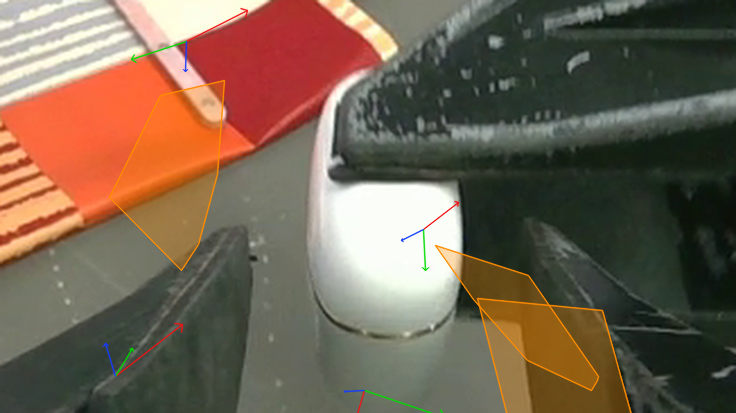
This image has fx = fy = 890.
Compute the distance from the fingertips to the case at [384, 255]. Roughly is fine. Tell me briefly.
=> About 28mm straight-line.
